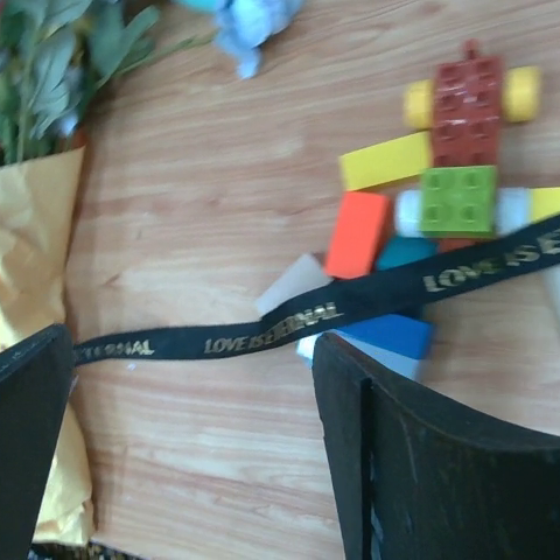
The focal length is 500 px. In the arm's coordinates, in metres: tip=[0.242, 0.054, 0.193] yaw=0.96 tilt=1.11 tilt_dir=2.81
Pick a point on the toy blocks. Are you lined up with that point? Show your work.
Toy blocks: pixel (450, 152)
Spot straight below the gripper: (350, 348)
Error right in the picture ≈ 0.066 m
Error up in the picture ≈ 0.099 m
Picture right, in the arm's axes = (cos(yaw), sin(yaw)) = (cos(0.96), sin(0.96)) = (0.574, 0.819)
Picture up, in the arm's axes = (-sin(yaw), cos(yaw)) = (-0.819, 0.574)
Move = error right · picture right + error up · picture up = 0.066 · (0.574, 0.819) + 0.099 · (-0.819, 0.574) = (-0.043, 0.111) m
New position = tip + move = (0.242, 0.054) + (-0.043, 0.111) = (0.199, 0.165) m
Length of the move = √((-0.043)² + 0.111²) = 0.119 m
Lined up (within 0.02 m)? 0.119 ≥ 0.02, so no
